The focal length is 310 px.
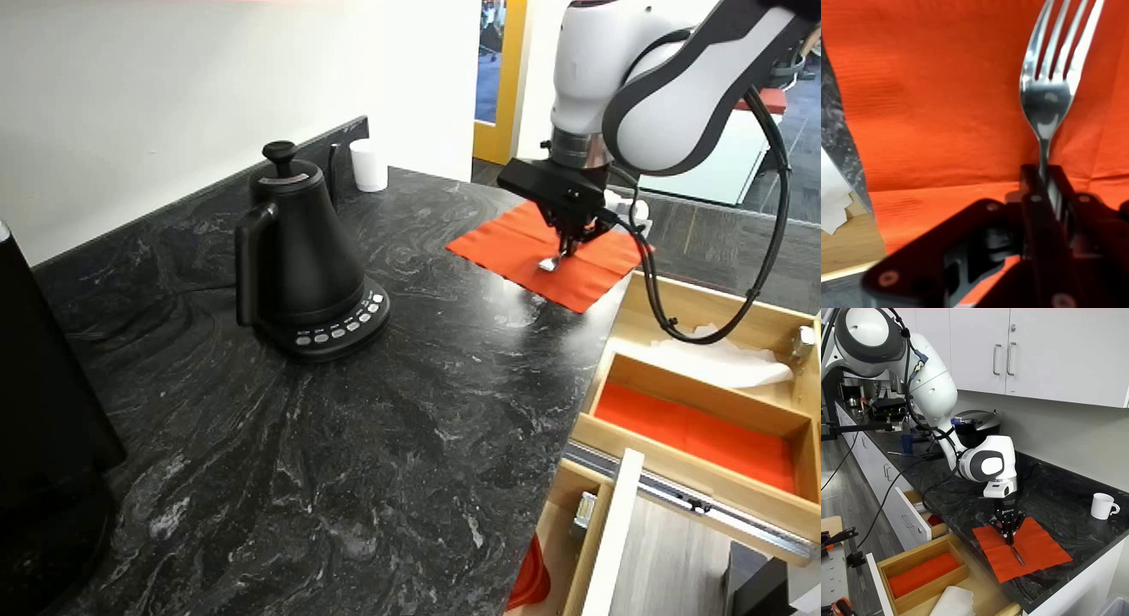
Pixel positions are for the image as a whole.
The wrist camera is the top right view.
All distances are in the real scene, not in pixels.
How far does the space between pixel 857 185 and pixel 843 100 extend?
2.09 inches

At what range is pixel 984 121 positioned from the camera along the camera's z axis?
155mm

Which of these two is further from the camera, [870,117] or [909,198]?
[909,198]

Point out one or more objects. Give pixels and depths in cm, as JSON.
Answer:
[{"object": "fork", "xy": [1047, 102], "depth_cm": 14.5}, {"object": "orange-red mat", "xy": [950, 106], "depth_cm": 15.1}]

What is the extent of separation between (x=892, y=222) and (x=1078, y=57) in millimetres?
138

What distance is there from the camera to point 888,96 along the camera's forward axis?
14.7 centimetres

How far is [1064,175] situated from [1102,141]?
3.1cm

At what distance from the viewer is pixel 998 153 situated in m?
0.17

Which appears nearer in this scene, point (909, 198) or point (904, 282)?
point (904, 282)

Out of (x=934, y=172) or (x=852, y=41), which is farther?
(x=934, y=172)

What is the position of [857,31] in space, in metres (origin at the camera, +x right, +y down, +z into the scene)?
(-0.048, -0.050, 0.130)

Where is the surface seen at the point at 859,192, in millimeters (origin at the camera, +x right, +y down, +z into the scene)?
(-66, 22, 181)

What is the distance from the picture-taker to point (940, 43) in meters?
0.13

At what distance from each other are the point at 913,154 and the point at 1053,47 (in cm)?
8.6

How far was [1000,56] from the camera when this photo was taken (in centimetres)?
13.7

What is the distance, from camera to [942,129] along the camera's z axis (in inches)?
6.21

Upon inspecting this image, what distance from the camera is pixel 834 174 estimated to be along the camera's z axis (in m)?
0.36

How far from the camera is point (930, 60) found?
138mm
